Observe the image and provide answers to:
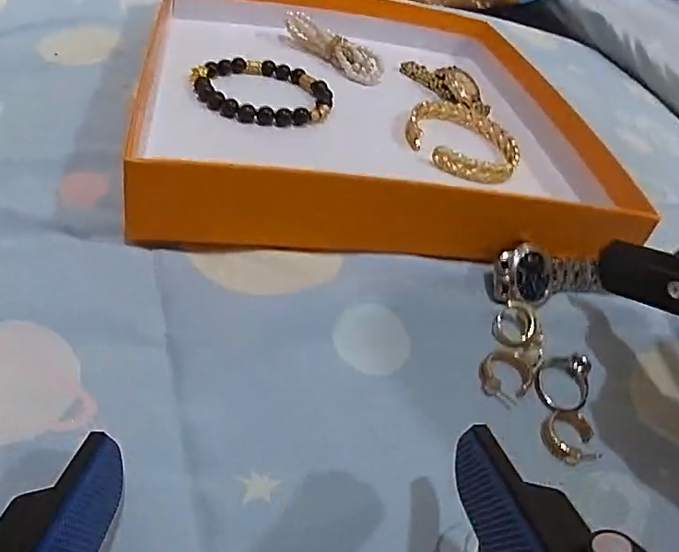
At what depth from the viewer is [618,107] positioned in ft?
1.26

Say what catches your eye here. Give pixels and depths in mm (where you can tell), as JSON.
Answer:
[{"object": "gold watch", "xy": [446, 82], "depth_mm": 296}, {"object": "silver watch", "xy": [539, 272], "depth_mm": 200}, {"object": "black bead bracelet", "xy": [262, 92]}, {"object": "gold bangle", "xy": [462, 140]}, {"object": "orange box", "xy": [381, 219], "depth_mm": 186}]

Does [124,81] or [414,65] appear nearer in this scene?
[124,81]

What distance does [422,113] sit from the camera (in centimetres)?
27.8

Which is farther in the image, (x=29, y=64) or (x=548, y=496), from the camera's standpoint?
(x=29, y=64)

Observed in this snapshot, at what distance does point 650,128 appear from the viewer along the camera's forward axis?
373 mm

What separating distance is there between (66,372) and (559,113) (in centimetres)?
25.9

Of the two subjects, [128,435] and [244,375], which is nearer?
[128,435]

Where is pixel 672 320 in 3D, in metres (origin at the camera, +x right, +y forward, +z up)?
(0.145, 0.216, -0.018)

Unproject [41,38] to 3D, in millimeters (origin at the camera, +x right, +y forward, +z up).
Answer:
(-163, 265, 134)

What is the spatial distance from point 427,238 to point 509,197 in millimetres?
32

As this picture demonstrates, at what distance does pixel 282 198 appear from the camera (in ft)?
0.56

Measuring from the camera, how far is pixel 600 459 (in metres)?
0.16

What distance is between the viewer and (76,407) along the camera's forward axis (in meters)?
0.13

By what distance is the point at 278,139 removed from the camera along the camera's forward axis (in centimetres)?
23.6

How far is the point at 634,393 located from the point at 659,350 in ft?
0.11

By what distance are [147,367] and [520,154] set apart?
0.22m

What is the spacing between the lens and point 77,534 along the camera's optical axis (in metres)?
0.08
